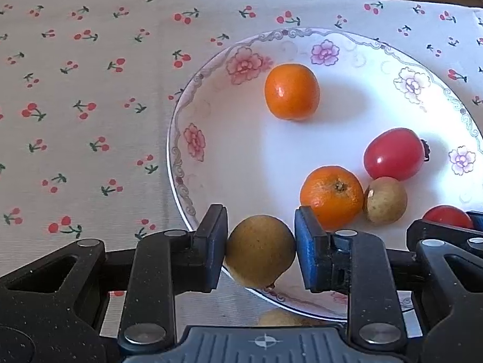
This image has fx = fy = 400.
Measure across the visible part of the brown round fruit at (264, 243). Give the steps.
Actual size ≈ 2.8 cm
Opposite edges: (233, 278), (284, 223)
Apparent size = √((284 - 233)² + (278 - 223)²) = 75 px
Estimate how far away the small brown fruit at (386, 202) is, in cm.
20.8
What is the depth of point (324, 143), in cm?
24.1
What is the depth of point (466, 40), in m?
0.335
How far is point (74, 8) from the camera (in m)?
0.295
